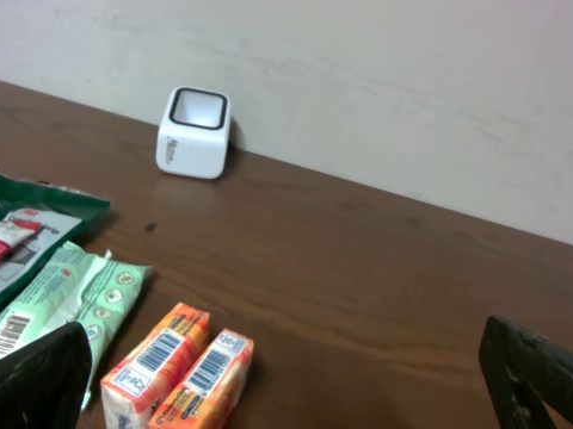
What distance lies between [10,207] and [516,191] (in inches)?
25.06

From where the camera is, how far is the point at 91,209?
14.56 inches

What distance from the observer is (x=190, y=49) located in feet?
1.884

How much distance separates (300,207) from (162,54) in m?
0.324

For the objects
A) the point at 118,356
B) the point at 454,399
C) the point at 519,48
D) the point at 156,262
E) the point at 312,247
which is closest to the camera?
the point at 118,356

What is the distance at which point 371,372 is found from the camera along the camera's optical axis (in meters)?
0.308

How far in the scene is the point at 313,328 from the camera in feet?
1.094

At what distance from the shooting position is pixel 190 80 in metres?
0.596

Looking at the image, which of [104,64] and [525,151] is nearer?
[525,151]

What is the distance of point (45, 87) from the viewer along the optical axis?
2.135 feet

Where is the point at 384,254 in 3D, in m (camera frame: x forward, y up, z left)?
(0.457, -0.047, -0.115)

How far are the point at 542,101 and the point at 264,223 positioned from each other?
15.89 inches

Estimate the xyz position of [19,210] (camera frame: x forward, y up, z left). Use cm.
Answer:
(34.3, 0.4, 24.2)

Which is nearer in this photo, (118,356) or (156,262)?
(118,356)

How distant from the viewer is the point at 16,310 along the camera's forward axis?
246mm

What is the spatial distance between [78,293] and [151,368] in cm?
10.8

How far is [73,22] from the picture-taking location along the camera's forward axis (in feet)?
1.935

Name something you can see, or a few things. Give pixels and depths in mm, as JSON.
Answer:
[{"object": "scanner", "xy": [193, 131], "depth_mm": 487}, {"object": "orange boxes", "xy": [177, 365], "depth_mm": 217}]
